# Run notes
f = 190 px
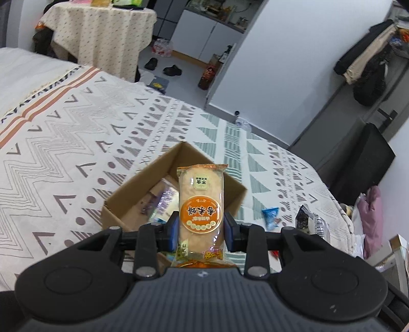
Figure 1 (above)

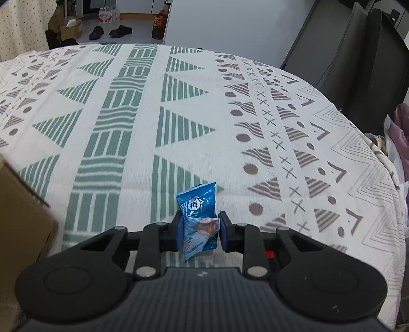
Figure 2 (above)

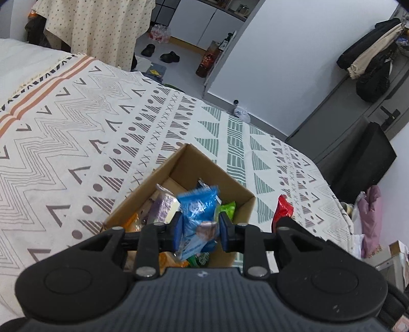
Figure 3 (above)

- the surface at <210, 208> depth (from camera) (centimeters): 14
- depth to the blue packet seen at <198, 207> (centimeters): 14
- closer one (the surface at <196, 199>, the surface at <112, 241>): surface at <112, 241>
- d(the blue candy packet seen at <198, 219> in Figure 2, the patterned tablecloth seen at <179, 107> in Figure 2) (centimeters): 17
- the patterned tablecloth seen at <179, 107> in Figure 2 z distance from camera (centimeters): 25
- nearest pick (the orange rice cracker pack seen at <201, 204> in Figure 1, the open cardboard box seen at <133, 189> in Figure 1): orange rice cracker pack
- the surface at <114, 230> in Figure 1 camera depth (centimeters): 9
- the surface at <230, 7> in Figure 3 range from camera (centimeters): 202
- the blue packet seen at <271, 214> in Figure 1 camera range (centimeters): 44
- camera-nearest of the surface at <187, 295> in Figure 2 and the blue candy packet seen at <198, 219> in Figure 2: surface at <187, 295> in Figure 2
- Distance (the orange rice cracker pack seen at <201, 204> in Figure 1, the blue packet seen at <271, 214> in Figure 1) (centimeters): 36
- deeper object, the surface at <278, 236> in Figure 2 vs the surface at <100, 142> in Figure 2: surface at <100, 142> in Figure 2
